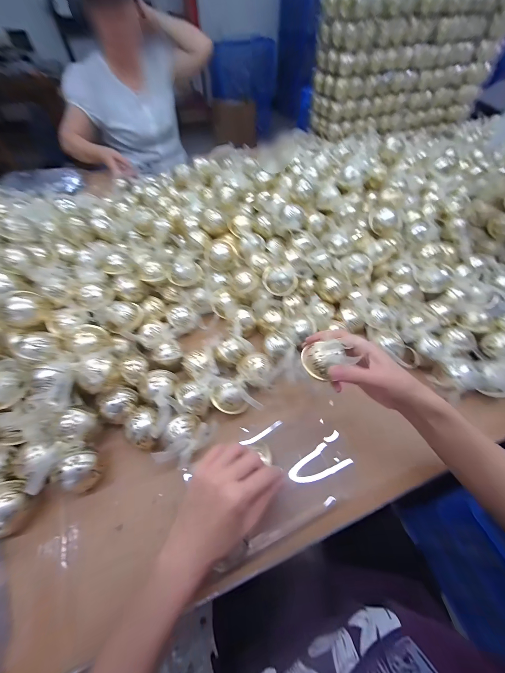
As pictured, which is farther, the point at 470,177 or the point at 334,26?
the point at 334,26

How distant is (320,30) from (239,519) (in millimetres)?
1362

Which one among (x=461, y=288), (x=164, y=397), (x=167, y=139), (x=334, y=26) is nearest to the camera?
(x=164, y=397)

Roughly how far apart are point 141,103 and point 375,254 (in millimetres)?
1112

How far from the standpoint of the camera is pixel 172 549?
0.793 feet

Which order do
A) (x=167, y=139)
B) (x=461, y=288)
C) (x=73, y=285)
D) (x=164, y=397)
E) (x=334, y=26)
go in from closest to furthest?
1. (x=164, y=397)
2. (x=73, y=285)
3. (x=461, y=288)
4. (x=334, y=26)
5. (x=167, y=139)

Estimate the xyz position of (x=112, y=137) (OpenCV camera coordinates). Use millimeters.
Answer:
(-573, -815, 1005)

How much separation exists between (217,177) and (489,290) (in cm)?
67.1

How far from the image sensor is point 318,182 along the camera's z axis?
551 mm

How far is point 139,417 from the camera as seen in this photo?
0.335 metres

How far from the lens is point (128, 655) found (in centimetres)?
22.1

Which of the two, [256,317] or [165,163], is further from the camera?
[165,163]

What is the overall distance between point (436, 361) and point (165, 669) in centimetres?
118.1

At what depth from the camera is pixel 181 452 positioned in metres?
0.319

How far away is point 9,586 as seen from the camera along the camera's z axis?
0.282m

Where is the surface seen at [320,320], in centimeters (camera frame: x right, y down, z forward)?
(12.4, -3.0, 44.6)

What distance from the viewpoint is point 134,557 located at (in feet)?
0.973

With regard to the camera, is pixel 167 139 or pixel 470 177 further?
pixel 167 139

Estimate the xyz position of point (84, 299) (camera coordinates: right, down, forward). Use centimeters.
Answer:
(-27.5, -6.1, 40.4)

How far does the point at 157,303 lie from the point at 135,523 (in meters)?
0.339

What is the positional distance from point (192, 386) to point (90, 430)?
14.5cm

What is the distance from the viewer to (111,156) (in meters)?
0.824

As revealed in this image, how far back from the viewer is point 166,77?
100.0 centimetres
